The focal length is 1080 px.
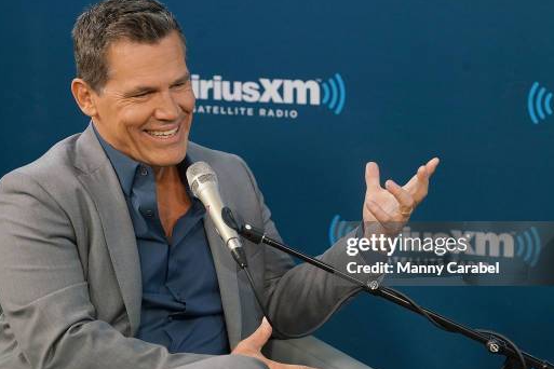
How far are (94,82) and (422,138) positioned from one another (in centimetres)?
134

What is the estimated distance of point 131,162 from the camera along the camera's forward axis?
112 inches

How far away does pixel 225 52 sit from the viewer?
3834mm

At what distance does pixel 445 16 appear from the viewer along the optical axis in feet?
11.8

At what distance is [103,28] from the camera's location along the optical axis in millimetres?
2738

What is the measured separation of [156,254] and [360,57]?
4.02 feet

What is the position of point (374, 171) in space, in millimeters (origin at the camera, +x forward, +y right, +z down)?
(2694, 243, -34)

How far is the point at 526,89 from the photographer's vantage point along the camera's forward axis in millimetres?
3573

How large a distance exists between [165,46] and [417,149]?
1.25m

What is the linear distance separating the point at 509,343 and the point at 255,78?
1830 mm

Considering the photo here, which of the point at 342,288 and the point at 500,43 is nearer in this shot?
the point at 342,288

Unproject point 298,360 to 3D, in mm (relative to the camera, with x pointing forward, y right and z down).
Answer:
(2947, 59, 483)

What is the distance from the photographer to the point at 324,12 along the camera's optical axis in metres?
3.71

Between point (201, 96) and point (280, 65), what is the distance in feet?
1.03

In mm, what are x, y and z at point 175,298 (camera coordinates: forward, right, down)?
(2858, -270, 302)

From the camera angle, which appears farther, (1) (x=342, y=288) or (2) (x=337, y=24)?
(2) (x=337, y=24)

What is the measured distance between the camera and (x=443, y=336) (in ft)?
12.7

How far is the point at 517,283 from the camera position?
372 centimetres

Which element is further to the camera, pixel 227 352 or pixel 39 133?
pixel 39 133

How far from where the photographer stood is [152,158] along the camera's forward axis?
283 centimetres

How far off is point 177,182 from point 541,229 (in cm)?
132
